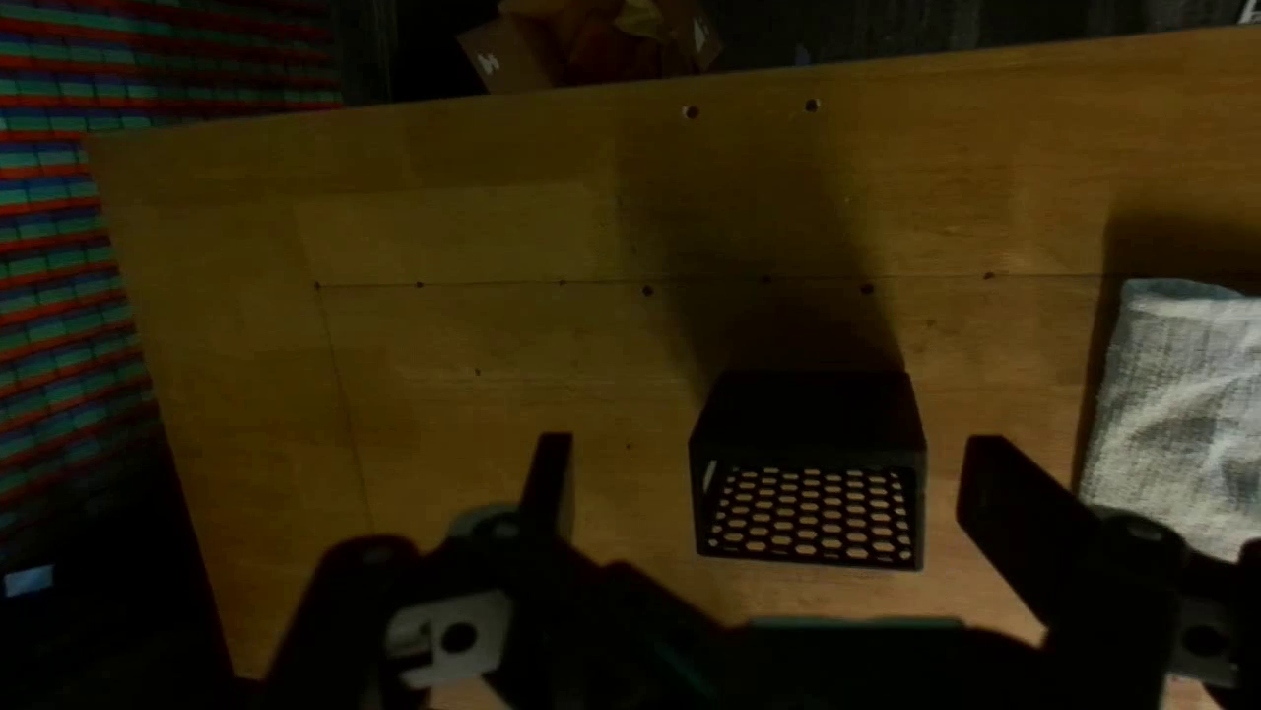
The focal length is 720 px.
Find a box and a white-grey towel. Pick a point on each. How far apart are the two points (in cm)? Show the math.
Box: at (558, 42), depth ≈ 138.8 cm
White-grey towel: at (1175, 437), depth ≈ 46.1 cm
Offset in the image plane ≈ 82.1 cm
Depth offset = 138.8 - 46.1 = 92.7 cm
Straight-line distance = √(offset in the image plane² + depth offset²) = √(82.1² + 92.7²) = 123.8 cm
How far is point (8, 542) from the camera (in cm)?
86.1
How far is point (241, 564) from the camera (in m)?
0.781
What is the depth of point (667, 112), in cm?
51.0
